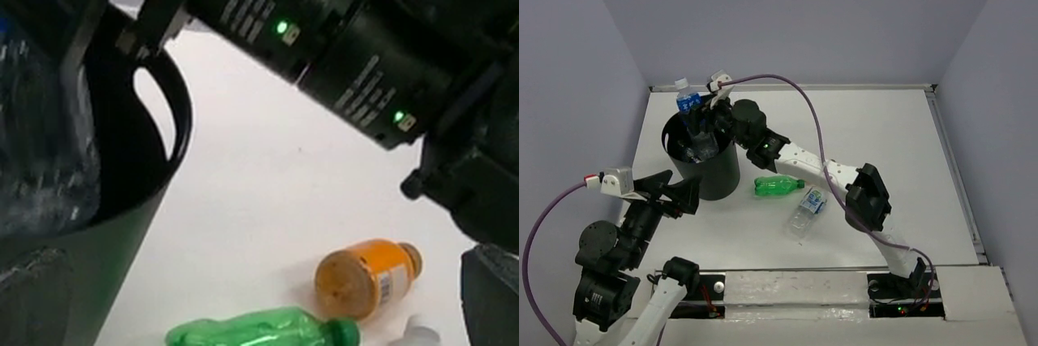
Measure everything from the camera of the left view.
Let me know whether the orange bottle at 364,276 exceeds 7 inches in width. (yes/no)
No
